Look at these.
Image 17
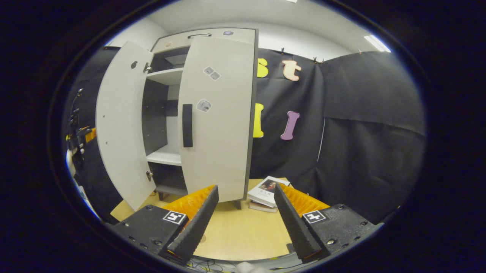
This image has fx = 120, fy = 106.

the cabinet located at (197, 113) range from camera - 39 cm
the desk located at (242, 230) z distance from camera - 41 cm
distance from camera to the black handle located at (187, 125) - 36 cm
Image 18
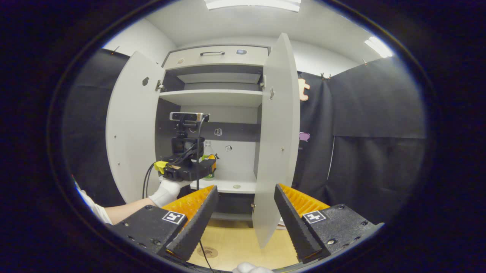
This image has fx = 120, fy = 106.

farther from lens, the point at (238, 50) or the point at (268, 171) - the point at (238, 50)
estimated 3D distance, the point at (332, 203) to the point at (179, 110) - 161 cm
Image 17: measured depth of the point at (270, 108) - 95 cm
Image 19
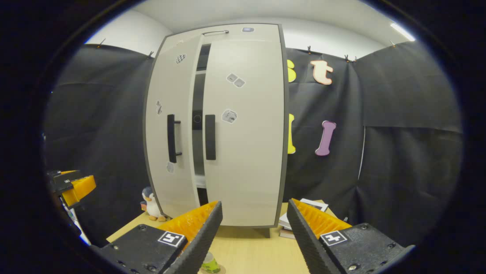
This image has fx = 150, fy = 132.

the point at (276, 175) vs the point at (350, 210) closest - the point at (276, 175)
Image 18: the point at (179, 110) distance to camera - 66 cm
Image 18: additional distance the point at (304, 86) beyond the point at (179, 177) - 72 cm
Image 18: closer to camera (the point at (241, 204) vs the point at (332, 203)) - the point at (241, 204)
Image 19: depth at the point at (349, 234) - 5 cm
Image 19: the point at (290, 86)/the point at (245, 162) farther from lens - the point at (290, 86)
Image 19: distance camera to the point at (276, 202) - 44 cm
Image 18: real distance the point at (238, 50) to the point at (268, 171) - 59 cm
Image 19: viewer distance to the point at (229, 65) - 39 cm
